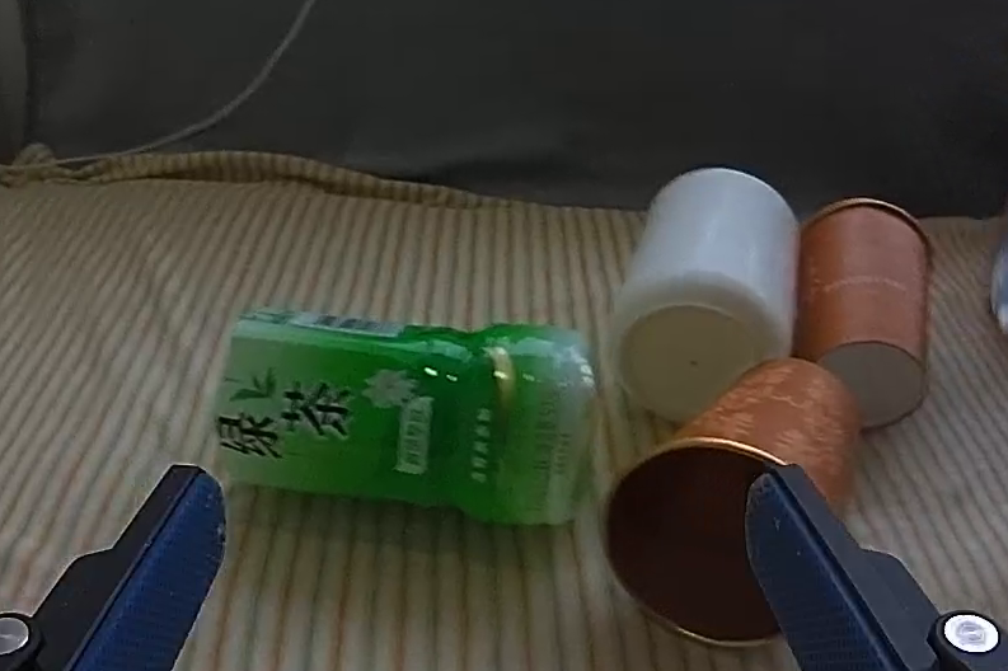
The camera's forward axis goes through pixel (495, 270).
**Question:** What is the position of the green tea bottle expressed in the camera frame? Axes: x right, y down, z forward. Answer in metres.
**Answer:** [-0.049, 0.042, 0.234]

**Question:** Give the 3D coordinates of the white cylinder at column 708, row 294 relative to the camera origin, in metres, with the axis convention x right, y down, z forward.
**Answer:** [0.078, 0.010, 0.271]

